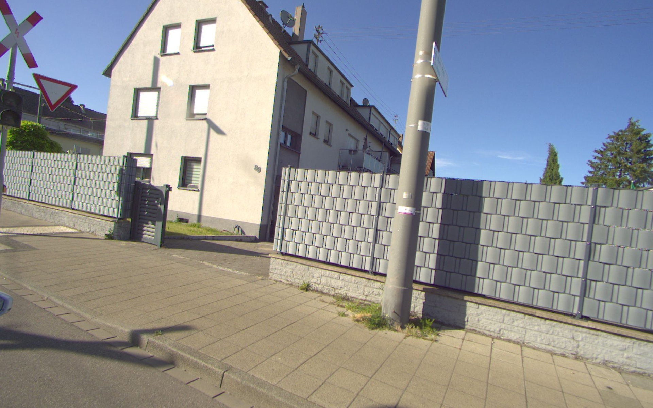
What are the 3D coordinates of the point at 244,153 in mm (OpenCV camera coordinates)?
(-3250, -2232, 13065)

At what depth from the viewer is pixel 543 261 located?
157 inches

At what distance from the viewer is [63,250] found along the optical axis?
6587mm

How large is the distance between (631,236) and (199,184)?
13.5 m

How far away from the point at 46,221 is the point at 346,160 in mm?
13169

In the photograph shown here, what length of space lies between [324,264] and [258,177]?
26.1 ft

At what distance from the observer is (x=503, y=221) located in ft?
13.8

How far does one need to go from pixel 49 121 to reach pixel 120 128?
38975 mm

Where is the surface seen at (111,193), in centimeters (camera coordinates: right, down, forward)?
(-527, -46, 818)

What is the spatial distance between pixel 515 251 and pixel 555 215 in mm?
596

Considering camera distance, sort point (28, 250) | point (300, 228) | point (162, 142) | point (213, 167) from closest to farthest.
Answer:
point (300, 228), point (28, 250), point (213, 167), point (162, 142)

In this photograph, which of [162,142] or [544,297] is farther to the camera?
[162,142]

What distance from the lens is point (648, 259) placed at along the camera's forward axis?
354cm

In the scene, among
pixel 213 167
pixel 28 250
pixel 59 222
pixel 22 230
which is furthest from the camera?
pixel 213 167

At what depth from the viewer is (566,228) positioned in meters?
3.88

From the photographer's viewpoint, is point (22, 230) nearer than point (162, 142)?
Yes

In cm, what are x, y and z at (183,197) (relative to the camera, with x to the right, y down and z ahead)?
(-615, -63, 1428)

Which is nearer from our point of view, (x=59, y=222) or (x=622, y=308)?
(x=622, y=308)

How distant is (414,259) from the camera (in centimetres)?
413

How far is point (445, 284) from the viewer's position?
4.49 m

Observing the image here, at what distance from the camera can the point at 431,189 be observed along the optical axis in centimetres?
461

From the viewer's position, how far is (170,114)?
14.7 metres

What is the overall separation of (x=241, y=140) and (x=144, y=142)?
5.53 m
